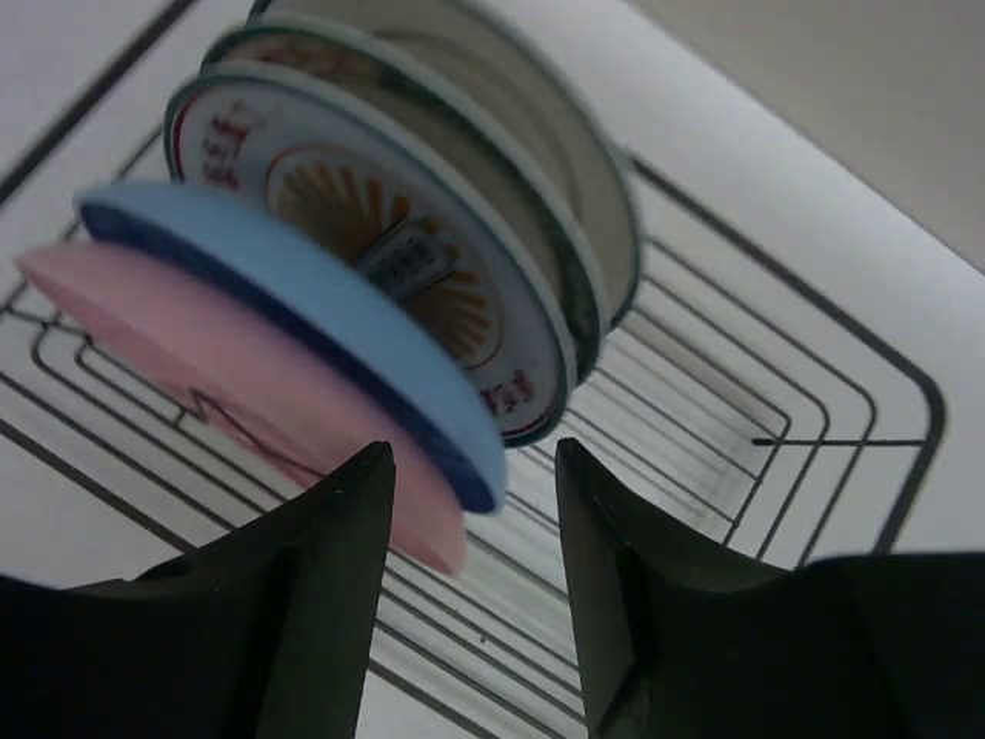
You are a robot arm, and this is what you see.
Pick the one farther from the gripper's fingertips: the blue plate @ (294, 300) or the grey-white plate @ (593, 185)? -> The grey-white plate.
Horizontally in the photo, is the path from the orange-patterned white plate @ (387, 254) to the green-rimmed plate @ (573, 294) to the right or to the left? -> Right.
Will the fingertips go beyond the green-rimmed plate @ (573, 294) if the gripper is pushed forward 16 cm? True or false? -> True.
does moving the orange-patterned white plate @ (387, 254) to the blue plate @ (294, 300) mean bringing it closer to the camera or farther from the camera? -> Closer.
